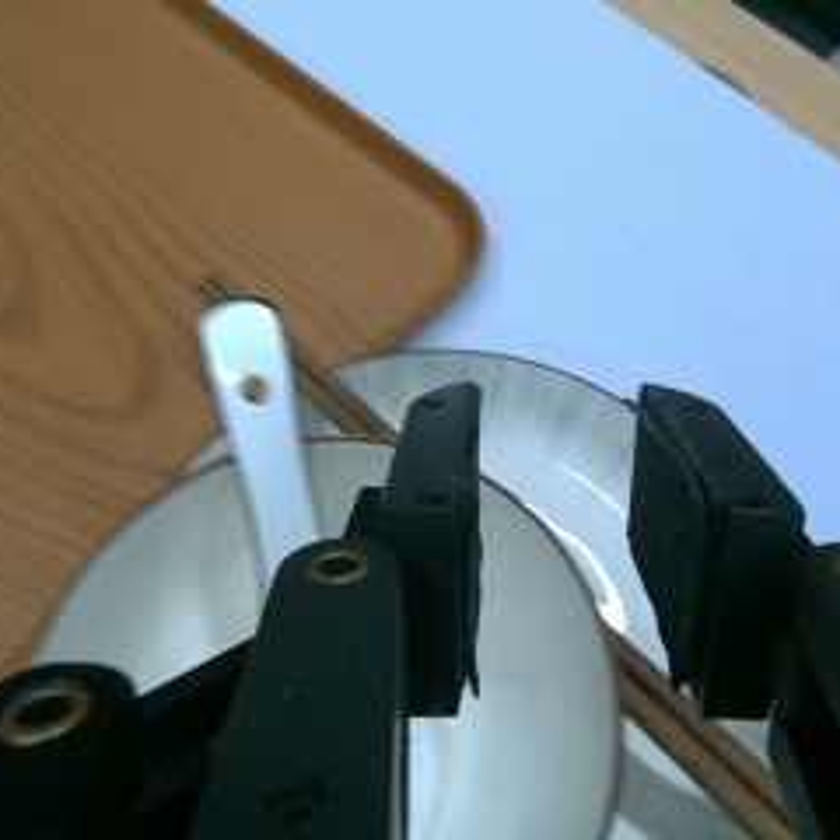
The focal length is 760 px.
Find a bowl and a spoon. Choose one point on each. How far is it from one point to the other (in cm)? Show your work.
Bowl: pixel (152, 614), depth ≈ 16.1 cm
Spoon: pixel (250, 421), depth ≈ 16.0 cm
Difference across the image ≈ 4.6 cm
Depth difference = 16.1 - 16.0 = 0.1 cm
Straight-line distance = sqrt(difference across the image^2 + depth difference^2) = sqrt(4.6^2 + 0.1^2) = 4.6 cm
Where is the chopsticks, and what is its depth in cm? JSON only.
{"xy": [330, 397], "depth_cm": 21.9}
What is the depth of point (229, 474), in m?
0.163
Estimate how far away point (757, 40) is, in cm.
40.6
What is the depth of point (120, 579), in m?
0.158
